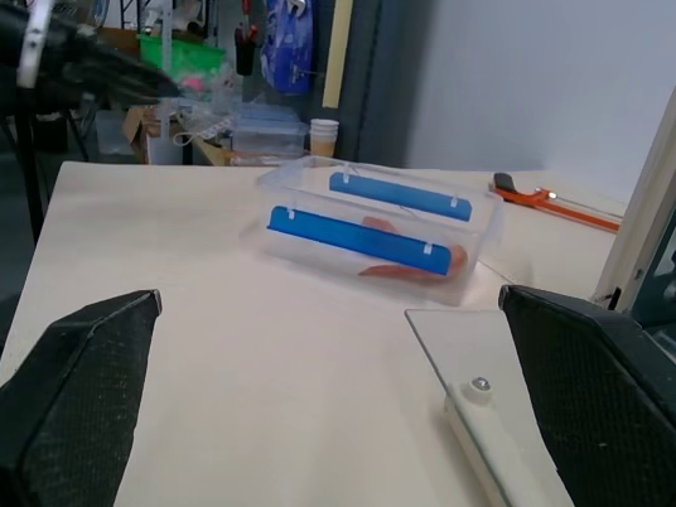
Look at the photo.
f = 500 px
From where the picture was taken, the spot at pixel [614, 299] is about 13.6 in away.
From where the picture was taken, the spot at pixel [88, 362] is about 2.7 in away.
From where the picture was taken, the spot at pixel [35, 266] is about 14.4 in away.
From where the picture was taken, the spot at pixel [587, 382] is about 2.9 in away.
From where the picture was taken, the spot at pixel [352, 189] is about 19.9 in away.
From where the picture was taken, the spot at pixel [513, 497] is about 8.0 in away.
